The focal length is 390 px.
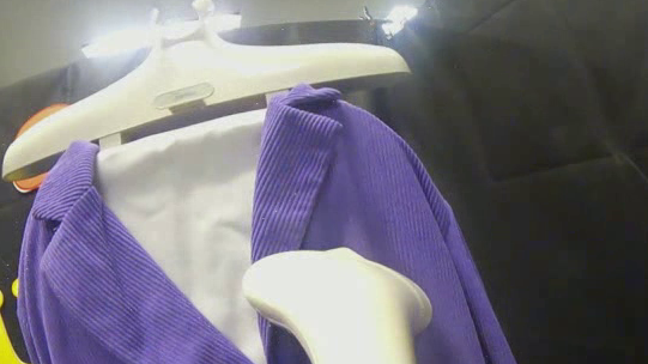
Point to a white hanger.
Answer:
(185,88)

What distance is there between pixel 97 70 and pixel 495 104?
995 millimetres

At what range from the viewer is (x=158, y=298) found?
0.725 feet

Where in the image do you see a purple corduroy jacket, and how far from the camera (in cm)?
[149,363], 19.7 cm

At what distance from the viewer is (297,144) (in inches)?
10.11

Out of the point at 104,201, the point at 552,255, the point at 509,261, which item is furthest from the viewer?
the point at 509,261

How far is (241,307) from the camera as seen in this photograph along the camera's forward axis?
0.791 ft

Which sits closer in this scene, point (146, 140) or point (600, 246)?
point (146, 140)

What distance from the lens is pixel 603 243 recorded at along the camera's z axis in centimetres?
51.4

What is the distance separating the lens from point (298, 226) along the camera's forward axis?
23.7 centimetres

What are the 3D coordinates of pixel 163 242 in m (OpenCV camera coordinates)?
(-0.112, 0.043, 0.253)

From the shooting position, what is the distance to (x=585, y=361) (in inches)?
20.90

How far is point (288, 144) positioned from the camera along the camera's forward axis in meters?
0.259

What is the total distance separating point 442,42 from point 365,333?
969mm

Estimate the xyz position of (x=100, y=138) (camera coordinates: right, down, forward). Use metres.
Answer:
(-0.187, -0.049, 0.289)

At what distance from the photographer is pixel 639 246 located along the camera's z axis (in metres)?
0.445

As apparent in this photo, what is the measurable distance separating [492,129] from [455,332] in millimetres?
644

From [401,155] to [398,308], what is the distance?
17.1 cm

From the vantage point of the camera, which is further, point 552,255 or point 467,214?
point 467,214
